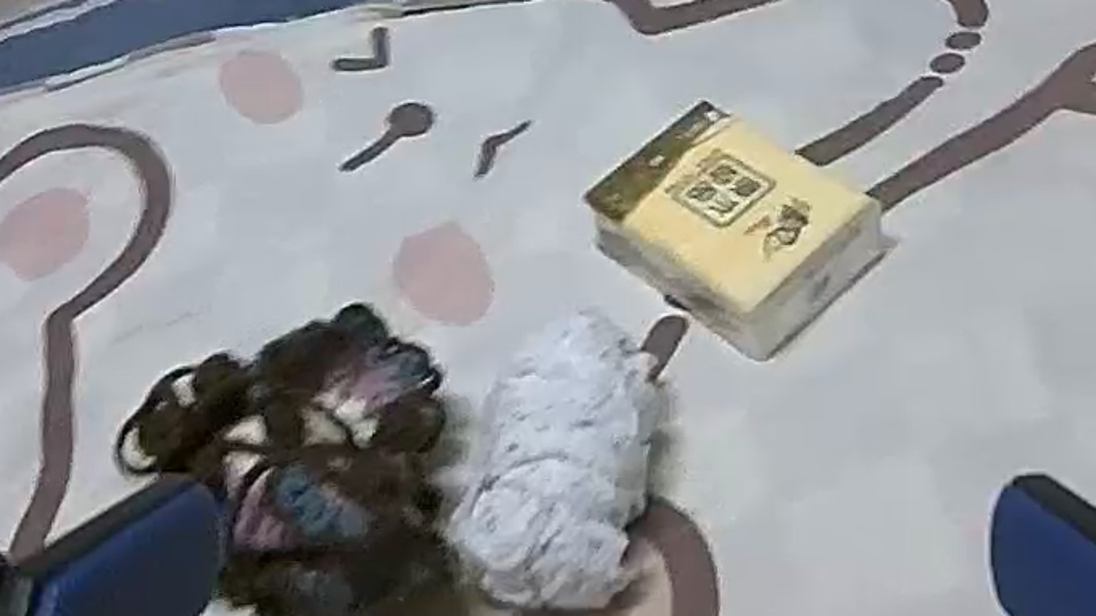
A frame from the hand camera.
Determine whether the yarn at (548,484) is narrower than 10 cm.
Yes
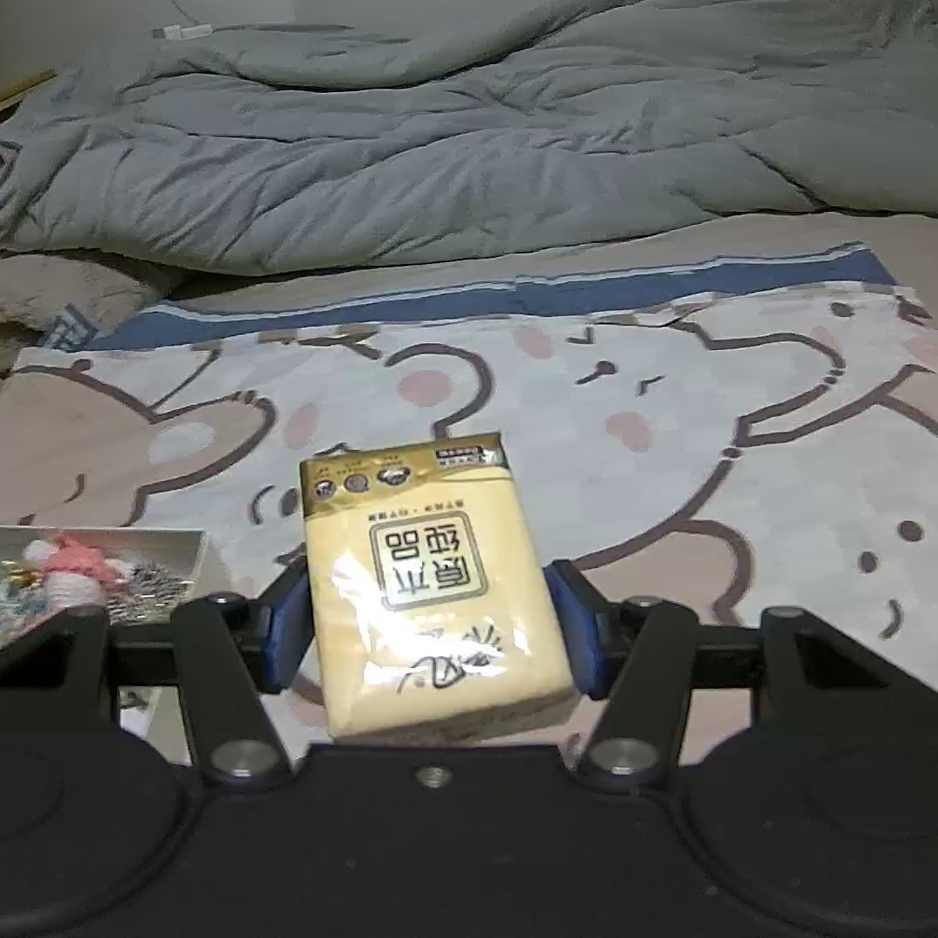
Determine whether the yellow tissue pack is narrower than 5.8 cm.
Yes
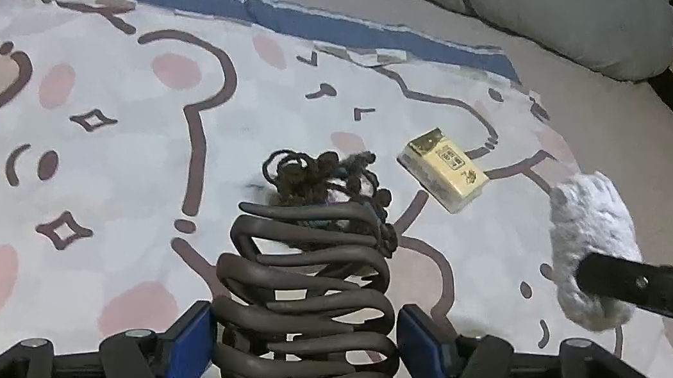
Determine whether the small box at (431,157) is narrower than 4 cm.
No
